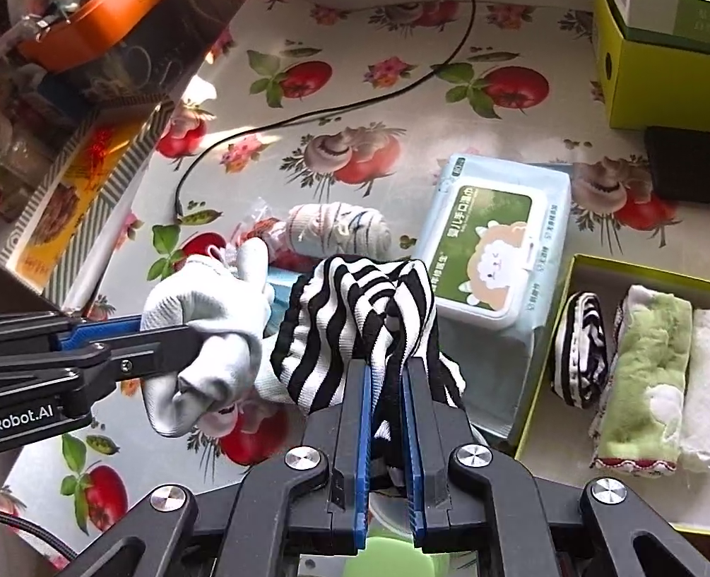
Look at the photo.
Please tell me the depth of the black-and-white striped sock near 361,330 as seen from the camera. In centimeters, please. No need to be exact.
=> 13 cm.
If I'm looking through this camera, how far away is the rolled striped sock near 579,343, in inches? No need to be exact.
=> 9 in.
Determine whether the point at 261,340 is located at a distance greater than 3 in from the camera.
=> Yes.
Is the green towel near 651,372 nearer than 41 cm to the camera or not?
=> Yes.
